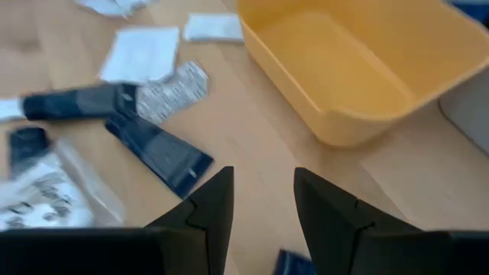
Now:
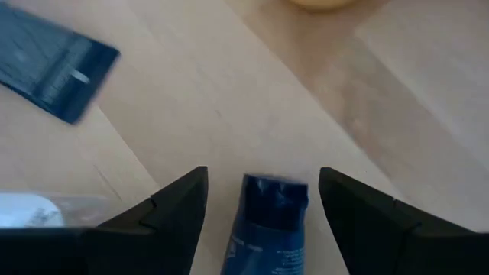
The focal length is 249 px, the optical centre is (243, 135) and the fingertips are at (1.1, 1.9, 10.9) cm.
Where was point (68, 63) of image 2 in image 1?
[188, 165]
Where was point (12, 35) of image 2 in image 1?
[166, 149]
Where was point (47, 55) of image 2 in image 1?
[179, 160]
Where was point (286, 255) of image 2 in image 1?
out of view
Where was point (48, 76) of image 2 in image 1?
[177, 171]
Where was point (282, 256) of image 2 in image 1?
out of view
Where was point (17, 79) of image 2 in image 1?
[163, 172]
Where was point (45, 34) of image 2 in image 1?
[180, 149]
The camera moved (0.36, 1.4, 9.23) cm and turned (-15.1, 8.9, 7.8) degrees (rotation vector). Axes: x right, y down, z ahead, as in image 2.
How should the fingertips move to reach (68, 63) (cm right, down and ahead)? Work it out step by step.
Match in image 1: (188, 165)
Lens distortion: small
Corrected for the turn = (188, 165) rotated by (15.1, -8.9, -7.8) degrees = (146, 109)
Parallax in x = 146 - 68 = 78 px
Pixels from centre = 146 - 243 = -97 px
Depth = (focal length * move right - pixels from centre * move ahead) / parallax = (249 * 0.36 - (-97) * 9.23) / 78 = (89.64 - (-895.31)) / 78 = 984.95 / 78 = 12.6 cm
Right of the camera: about -9.0 cm
Down from the camera: about -3.7 cm
From the fingertips = (right, down, depth) - fingertips = (-9.0, -3.7, 12.6) - (1.1, 1.9, 10.9) = (-10.1, -5.6, 1.7) cm
Between the fingers? no
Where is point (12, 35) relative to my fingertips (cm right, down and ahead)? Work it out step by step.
Match in image 1: (166, 149)
Lens distortion: small
Corrected for the turn = (166, 149) rotated by (15.1, -8.9, -7.8) degrees = (118, 96)
Parallax in x = 118 - 12 = 106 px
Pixels from centre = 118 - 243 = -125 px
Depth = (focal length * move right - pixels from centre * move ahead) / parallax = (249 * 0.36 - (-125) * 9.23) / 106 = (89.64 - (-1153.75)) / 106 = 1243.39 / 106 = 11.7 cm
Right of the camera = (x - centre x) * depth / focal length = (12 - 243) * 11.7 / 249 = -10.9 cm
Down from the camera = (y - centre y) * depth / focal length = (35 - 135) * 11.7 / 249 = -4.7 cm
From the fingertips = (right, down, depth) - fingertips = (-10.9, -4.7, 11.7) - (1.1, 1.9, 10.9) = (-12.0, -6.6, 0.8) cm
Between the fingers? no
